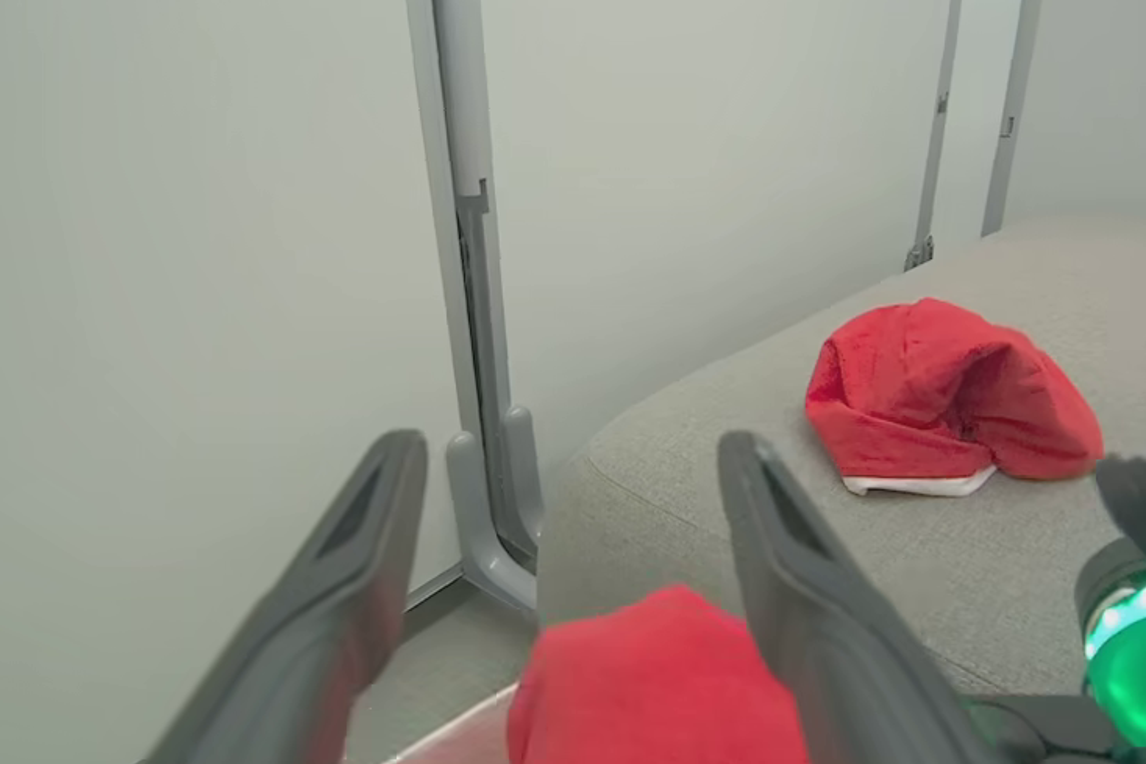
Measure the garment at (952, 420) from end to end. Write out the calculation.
Physical span ≈ 12.2 cm
Edge pixels: (933, 301), (965, 493)
Span in the image = √((965 - 933)² + (493 - 301)²) = 195 px
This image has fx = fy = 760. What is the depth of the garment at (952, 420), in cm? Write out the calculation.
Depth = focal length × physical span / span in the image = 760 × 12.2 / 195 = 47.5 cm
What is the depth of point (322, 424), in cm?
69.5
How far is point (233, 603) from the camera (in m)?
0.678
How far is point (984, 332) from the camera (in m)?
0.437
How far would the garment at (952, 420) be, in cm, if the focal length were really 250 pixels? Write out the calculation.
Depth = focal length × physical span / span in the image = 250 × 12.2 / 195 = 15.6 cm
